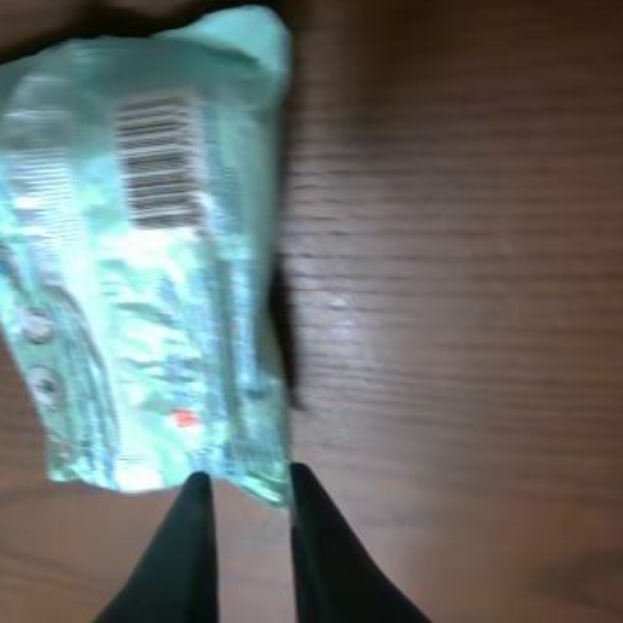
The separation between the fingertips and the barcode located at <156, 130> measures 68 mm.
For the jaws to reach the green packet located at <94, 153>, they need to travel 25 mm left, 55 mm up and 32 mm forward.
